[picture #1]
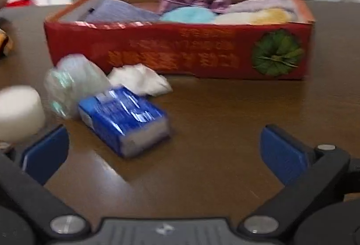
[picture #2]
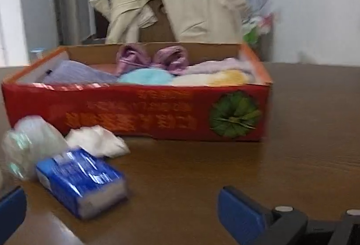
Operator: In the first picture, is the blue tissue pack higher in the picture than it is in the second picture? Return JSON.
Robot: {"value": "yes"}
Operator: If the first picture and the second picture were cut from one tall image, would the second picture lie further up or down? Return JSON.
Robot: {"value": "up"}
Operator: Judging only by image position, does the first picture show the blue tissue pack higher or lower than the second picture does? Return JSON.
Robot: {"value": "higher"}
